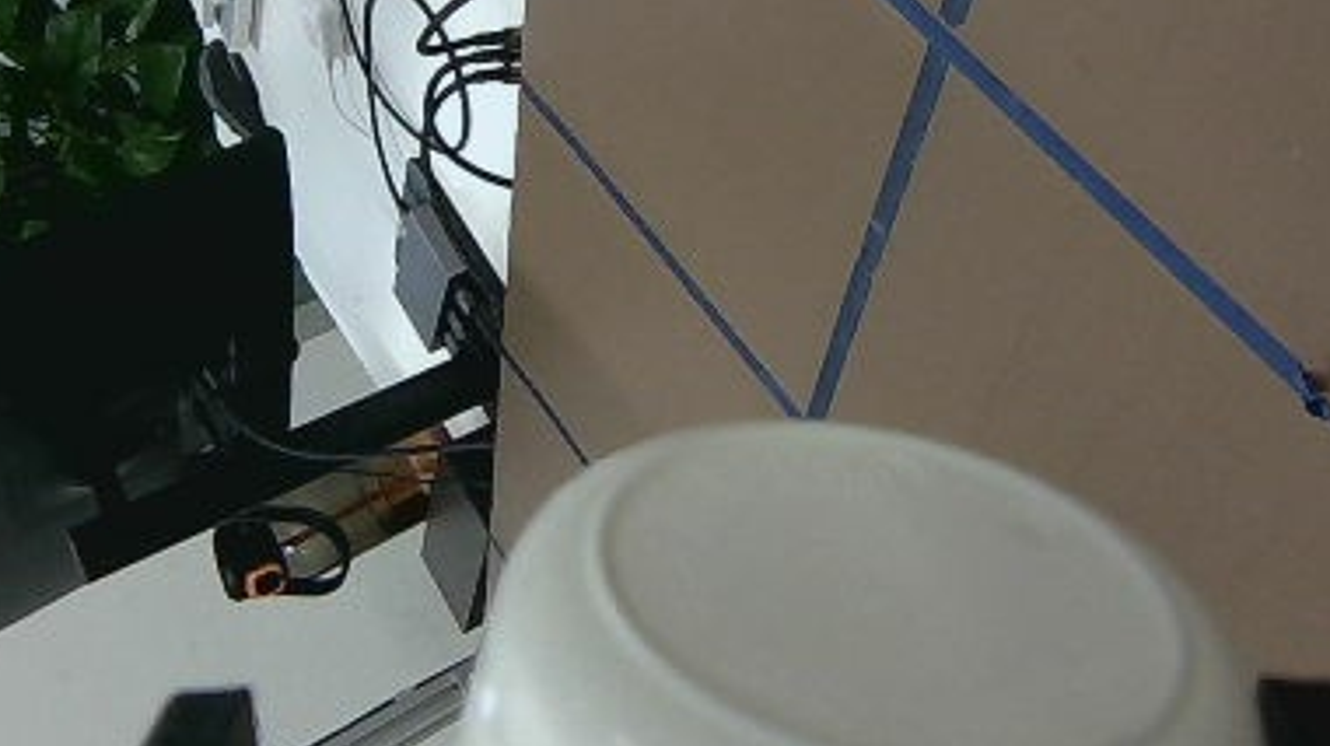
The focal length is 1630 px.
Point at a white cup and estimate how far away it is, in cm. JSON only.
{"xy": [831, 698], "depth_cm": 11.1}
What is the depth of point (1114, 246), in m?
0.495
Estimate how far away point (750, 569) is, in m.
0.120
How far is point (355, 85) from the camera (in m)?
1.292
